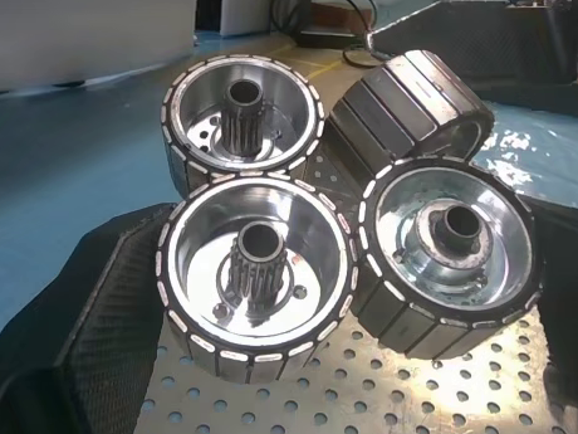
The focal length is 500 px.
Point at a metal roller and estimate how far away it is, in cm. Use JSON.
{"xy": [450, 266], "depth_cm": 8.0}
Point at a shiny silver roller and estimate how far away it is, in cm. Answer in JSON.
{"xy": [258, 271], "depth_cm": 7.9}
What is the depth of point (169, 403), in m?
0.22
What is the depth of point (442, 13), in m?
0.16
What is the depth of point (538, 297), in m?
0.08
